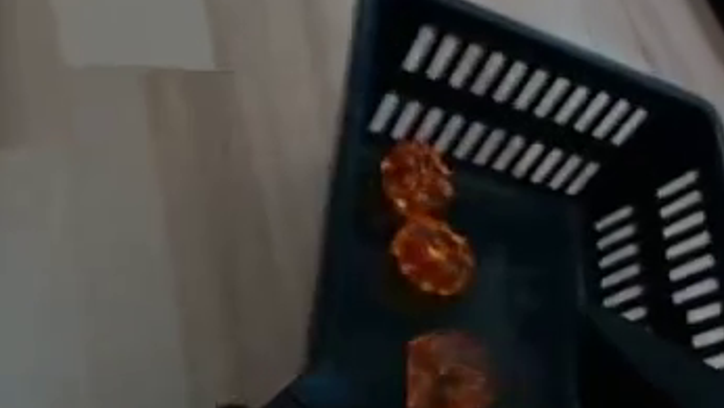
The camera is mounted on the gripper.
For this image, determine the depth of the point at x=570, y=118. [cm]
Maybe 19.9 cm.
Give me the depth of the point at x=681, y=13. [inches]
12.3 in from the camera.
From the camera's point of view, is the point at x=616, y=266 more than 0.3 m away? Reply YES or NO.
NO
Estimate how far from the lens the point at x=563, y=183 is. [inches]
Somewhere near 8.7 in.
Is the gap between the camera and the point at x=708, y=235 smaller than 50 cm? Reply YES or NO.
YES
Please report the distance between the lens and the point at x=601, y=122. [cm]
The point at x=601, y=122 sits about 20.1 cm away.
